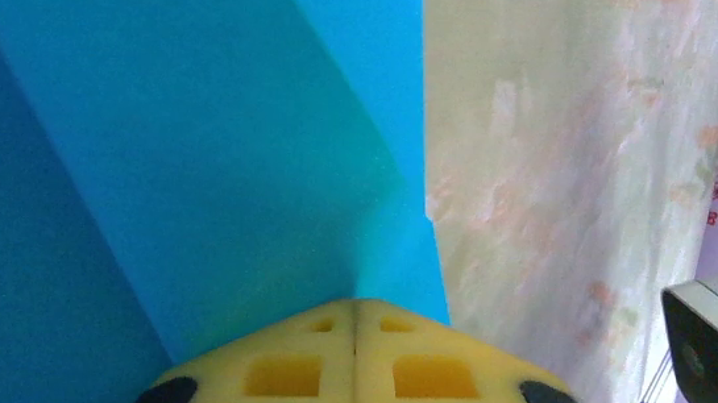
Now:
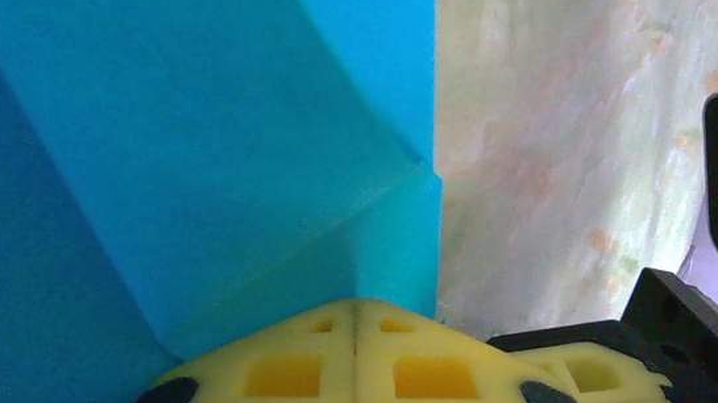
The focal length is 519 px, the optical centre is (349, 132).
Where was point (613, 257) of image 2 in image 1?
[612, 309]
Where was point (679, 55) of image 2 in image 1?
[669, 117]
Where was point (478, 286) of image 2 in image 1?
[488, 335]
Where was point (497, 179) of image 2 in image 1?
[505, 236]
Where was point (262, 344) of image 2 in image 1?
on the gripper
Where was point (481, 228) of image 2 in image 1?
[491, 281]
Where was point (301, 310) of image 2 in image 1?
on the gripper
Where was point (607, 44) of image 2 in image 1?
[602, 111]
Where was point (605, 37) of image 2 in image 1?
[600, 106]
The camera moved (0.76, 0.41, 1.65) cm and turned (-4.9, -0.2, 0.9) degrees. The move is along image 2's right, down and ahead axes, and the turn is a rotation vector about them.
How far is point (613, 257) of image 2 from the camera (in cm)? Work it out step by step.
In image 1: (612, 309)
Lens distortion: small
Corrected for the turn = (612, 309) rotated by (4.9, 0.2, -0.9) degrees = (610, 257)
Disparity in x = 610 − 613 = -3 px, too small to triangulate
Estimated depth ≈ 26.4 cm
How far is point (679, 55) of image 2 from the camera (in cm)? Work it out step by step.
In image 1: (669, 117)
Lens distortion: small
Corrected for the turn = (669, 117) rotated by (4.9, 0.2, -0.9) degrees = (673, 67)
Disparity in y = 67 − 55 = 12 px
Pixels from centre = 67 − 132 = -65 px
Depth = (focal length × move down − pixels from centre × move ahead) ÷ disparity = (519 × 0.41 − (-65) × 1.65) ÷ 12 = (212.79 − (-107.25)) ÷ 12 = 320.04 ÷ 12 = 26.7 cm
